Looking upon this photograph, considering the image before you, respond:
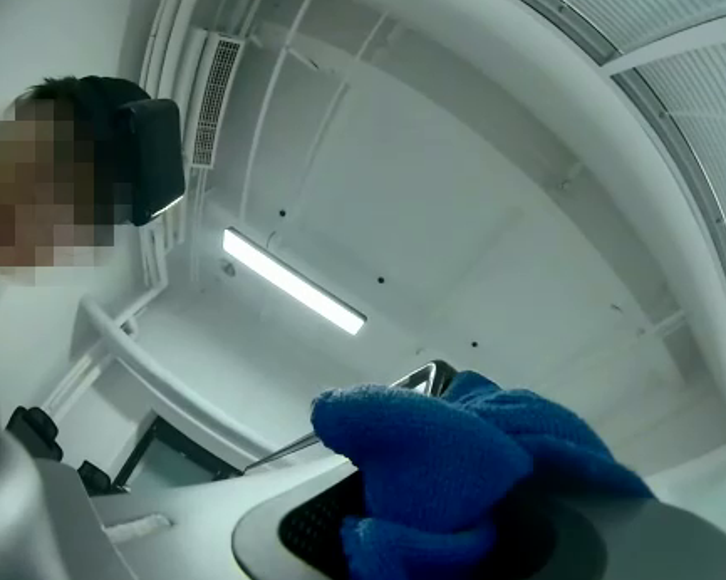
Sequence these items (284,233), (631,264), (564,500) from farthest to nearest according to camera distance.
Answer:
(284,233) > (631,264) > (564,500)

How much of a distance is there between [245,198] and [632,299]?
3.572 m

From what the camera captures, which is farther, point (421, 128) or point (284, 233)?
point (284, 233)

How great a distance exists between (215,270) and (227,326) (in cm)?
60.8

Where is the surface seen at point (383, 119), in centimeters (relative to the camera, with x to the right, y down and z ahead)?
(9.5, -123.7, 172.1)

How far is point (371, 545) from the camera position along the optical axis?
53mm

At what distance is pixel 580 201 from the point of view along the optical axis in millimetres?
1409

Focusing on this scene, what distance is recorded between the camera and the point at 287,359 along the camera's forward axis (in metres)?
2.756

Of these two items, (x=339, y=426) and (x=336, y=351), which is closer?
(x=339, y=426)

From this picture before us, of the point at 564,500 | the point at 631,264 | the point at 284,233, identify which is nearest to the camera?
the point at 564,500

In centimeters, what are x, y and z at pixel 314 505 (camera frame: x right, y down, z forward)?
(-1.8, 6.3, 6.1)

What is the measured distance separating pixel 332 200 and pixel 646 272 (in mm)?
2680

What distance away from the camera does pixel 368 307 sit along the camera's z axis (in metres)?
2.475

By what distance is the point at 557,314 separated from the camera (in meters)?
1.818

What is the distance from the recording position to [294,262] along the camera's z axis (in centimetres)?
249.1

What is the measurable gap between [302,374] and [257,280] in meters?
1.099

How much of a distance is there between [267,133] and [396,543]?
8.135 ft

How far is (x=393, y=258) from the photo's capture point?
217.1cm

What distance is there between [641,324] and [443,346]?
2.003 meters

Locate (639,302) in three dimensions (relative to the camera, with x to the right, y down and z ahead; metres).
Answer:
(2.339, 0.004, 1.382)

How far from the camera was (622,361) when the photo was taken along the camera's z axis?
1.611 metres

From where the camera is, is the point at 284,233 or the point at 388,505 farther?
the point at 284,233

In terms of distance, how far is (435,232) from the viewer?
6.417 feet
